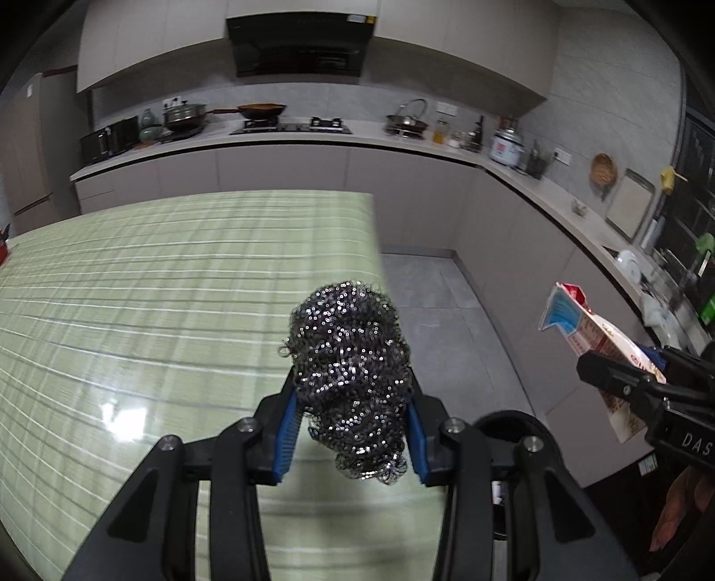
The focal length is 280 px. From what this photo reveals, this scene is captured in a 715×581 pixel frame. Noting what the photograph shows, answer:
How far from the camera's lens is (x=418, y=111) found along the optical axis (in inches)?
63.56

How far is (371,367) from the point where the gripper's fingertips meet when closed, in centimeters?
4.6

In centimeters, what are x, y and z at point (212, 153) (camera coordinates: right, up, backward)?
(-79.3, 87.4, -126.2)

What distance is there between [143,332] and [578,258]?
1328mm

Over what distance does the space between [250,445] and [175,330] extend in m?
0.210

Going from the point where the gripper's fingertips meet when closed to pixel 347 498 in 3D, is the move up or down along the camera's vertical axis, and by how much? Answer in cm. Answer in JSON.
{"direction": "down", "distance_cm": 9.1}

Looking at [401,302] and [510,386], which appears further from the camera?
[401,302]

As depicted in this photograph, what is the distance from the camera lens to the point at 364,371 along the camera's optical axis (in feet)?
0.280

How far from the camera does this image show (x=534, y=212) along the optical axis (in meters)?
1.064

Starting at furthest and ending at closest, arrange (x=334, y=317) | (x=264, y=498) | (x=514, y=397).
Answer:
(x=514, y=397), (x=264, y=498), (x=334, y=317)

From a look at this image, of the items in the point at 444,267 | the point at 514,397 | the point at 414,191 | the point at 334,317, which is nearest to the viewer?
the point at 334,317

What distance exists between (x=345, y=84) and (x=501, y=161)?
1.221 m

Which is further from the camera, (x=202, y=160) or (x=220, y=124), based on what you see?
(x=220, y=124)

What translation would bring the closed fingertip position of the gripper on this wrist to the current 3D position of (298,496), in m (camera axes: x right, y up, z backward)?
(-0.033, -0.089, -0.013)

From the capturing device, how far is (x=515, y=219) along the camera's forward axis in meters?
1.214

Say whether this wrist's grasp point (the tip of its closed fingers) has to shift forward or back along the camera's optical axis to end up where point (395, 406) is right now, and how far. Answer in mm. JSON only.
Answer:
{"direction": "back", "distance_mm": 45}

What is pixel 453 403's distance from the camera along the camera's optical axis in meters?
1.139

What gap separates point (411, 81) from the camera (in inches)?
57.39

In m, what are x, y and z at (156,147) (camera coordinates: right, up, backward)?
(-1.225, 0.999, -1.196)

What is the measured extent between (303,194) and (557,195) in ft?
5.312

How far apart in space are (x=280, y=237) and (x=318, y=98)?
1821mm

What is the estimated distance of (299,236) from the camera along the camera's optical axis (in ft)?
1.186

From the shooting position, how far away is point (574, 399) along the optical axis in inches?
32.37

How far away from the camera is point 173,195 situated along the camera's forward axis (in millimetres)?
1395

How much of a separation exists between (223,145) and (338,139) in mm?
665

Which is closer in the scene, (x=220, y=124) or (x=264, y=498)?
(x=264, y=498)

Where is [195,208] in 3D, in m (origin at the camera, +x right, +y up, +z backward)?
(-0.273, 0.172, -0.411)
